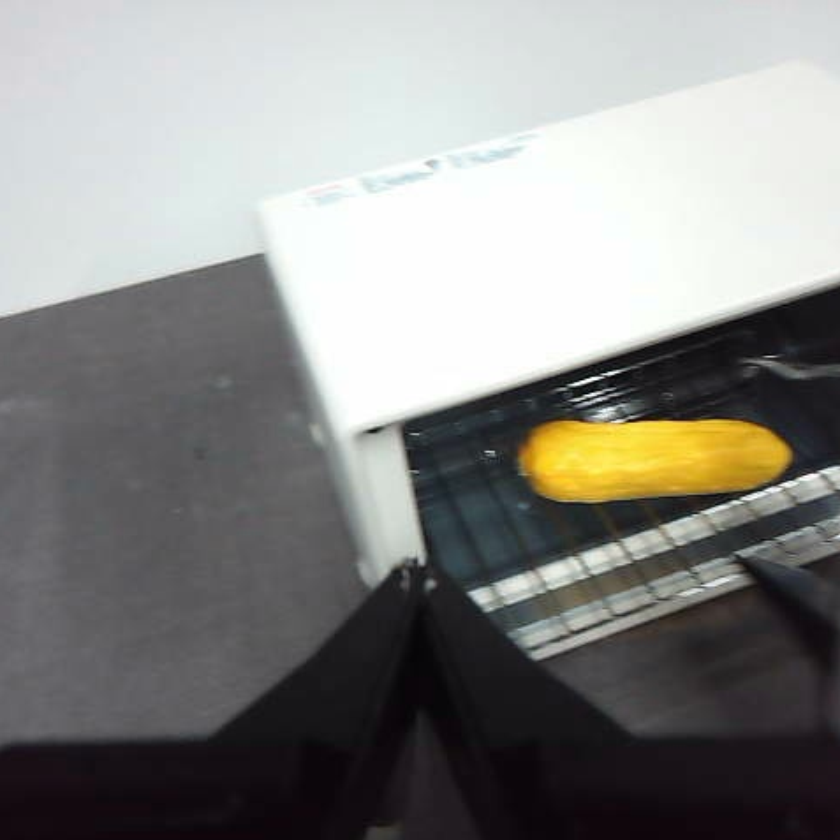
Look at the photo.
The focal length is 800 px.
the corn at x=655, y=458 estimated length: 13.8 cm
the corn at x=655, y=458 est. width: 3.8 cm
the oven at x=599, y=229 to the corn at x=655, y=458 straight line: 11.4 cm
